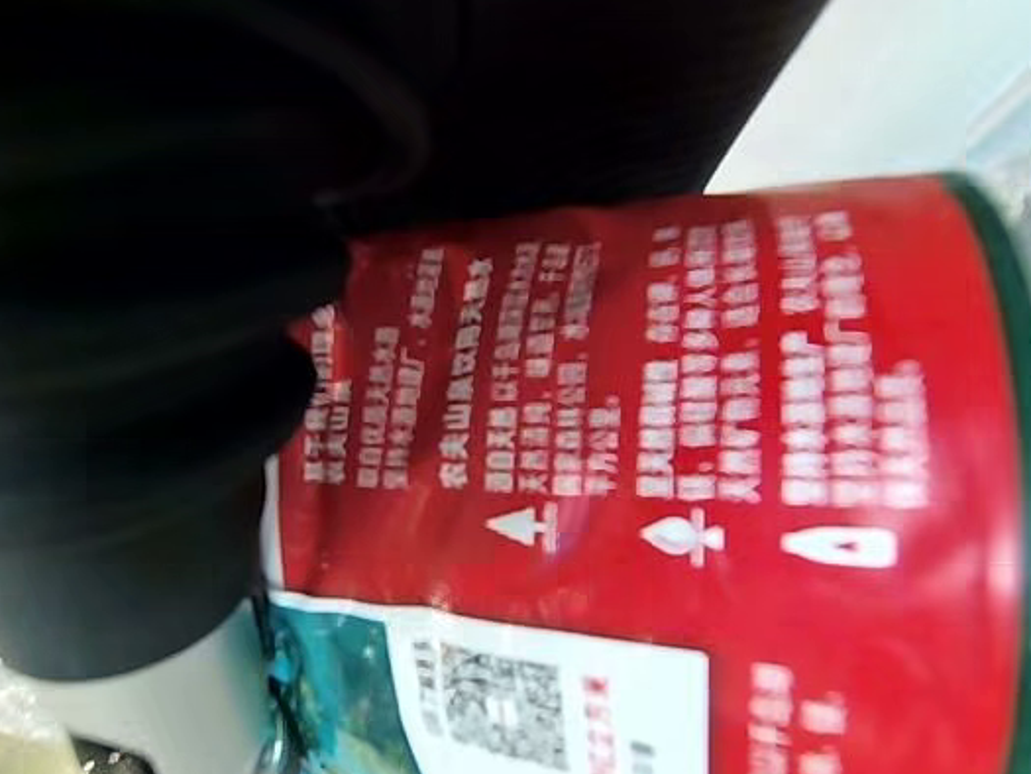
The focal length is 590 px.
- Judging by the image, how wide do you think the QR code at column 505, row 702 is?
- Approx. 1.3 cm
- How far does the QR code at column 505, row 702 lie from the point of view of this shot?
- Approx. 6.3 cm
